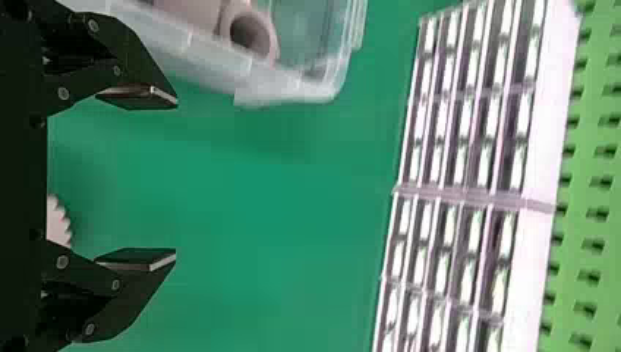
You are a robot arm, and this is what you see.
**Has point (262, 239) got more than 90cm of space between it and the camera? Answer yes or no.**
No.

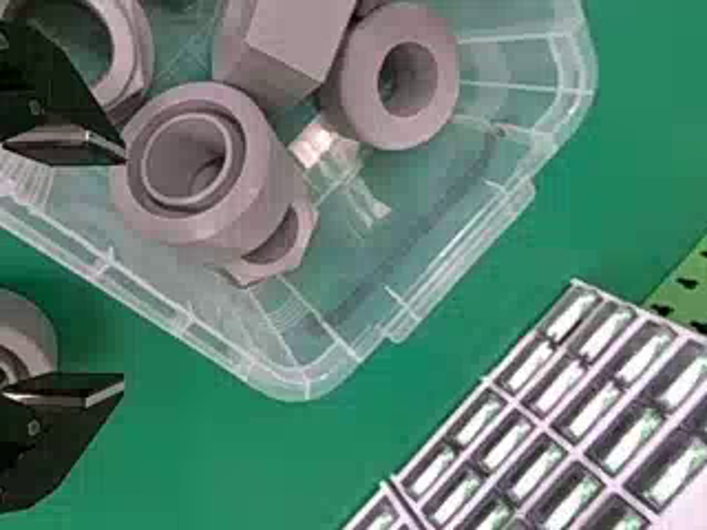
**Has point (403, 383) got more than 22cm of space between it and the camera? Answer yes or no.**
Yes.

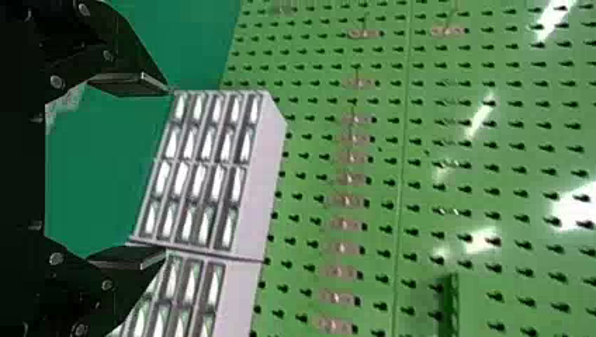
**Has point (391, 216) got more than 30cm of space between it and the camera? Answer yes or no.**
Yes.

